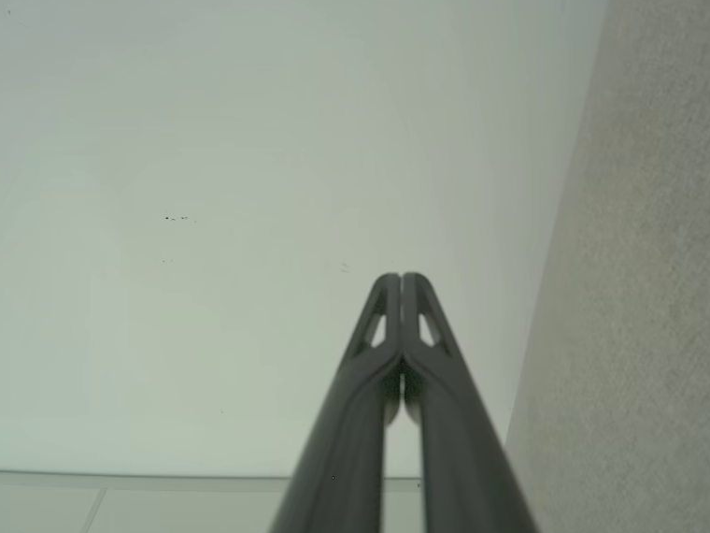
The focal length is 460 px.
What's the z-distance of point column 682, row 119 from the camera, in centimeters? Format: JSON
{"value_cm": 19.4}
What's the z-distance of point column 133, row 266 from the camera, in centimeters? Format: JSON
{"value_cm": 75.1}
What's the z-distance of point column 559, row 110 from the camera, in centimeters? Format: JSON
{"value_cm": 55.2}
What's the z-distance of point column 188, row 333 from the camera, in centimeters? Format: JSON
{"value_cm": 81.8}
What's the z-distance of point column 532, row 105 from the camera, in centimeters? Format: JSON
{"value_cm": 55.2}
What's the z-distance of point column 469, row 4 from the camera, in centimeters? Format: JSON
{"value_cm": 50.1}
